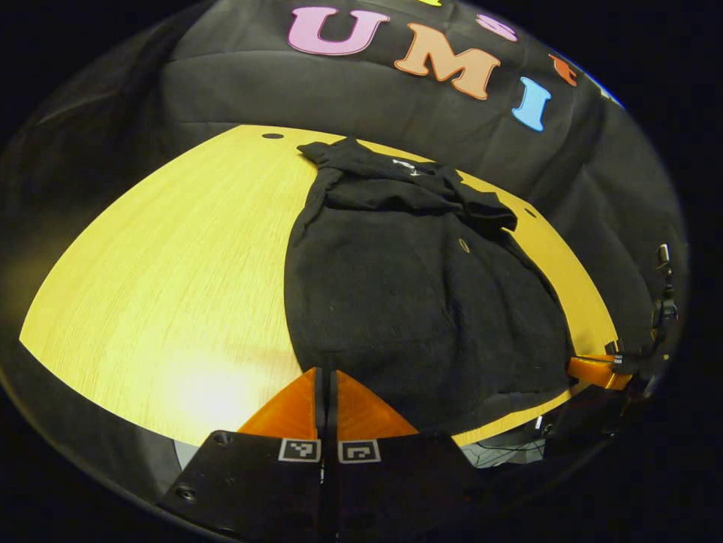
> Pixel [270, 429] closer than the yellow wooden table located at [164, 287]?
Yep.
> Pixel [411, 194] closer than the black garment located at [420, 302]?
Nope.
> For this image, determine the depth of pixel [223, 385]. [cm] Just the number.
10.8
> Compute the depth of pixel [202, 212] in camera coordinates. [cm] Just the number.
20.6
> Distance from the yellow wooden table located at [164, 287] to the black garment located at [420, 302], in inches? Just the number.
8.1
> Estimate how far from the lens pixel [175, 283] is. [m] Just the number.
0.142
